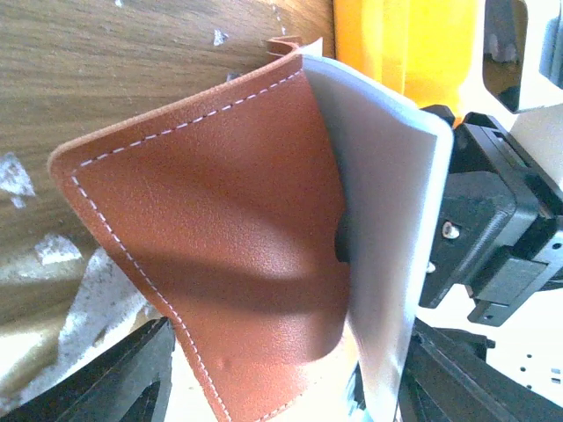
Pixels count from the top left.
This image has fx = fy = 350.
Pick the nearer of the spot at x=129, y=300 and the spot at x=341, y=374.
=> the spot at x=129, y=300
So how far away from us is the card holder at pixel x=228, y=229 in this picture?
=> 3.8 in
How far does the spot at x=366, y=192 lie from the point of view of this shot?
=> 3.6 in
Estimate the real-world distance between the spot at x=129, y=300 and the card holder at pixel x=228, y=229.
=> 1.5 in
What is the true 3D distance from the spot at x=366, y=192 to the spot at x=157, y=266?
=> 2.3 in
